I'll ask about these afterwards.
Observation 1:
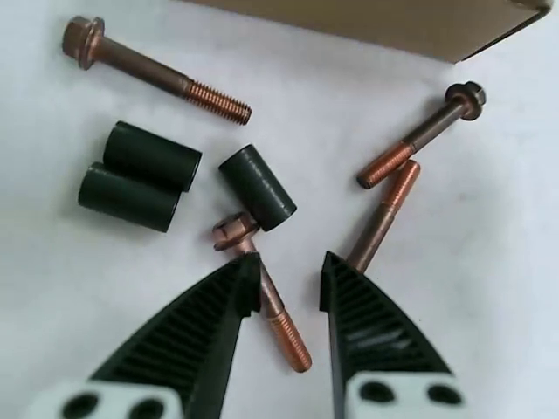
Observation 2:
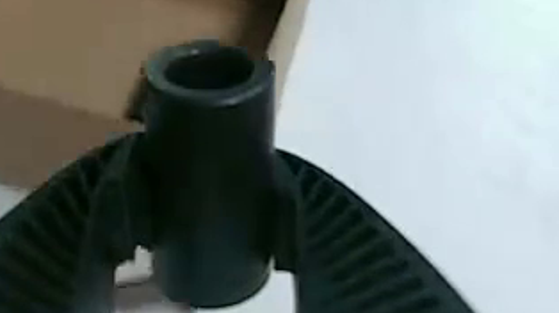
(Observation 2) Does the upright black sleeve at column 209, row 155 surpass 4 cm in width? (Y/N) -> N
